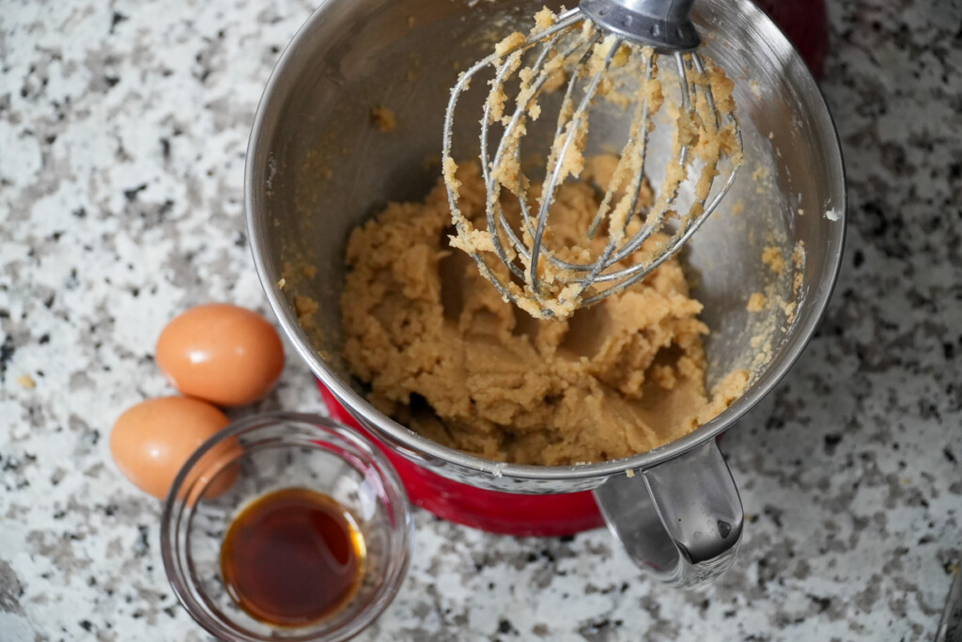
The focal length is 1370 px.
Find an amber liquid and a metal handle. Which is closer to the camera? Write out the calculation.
Amber liquid: pixel (291, 557), depth ~ 59.1 cm
Metal handle: pixel (677, 517), depth ~ 49.0 cm
Depths: 49.0 < 59.1
Closer: metal handle
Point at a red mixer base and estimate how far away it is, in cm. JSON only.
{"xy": [481, 498], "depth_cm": 58.4}
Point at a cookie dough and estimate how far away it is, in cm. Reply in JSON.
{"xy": [515, 352], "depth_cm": 57.3}
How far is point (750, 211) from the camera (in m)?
0.574
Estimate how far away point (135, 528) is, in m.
0.591
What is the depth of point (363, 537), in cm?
60.1
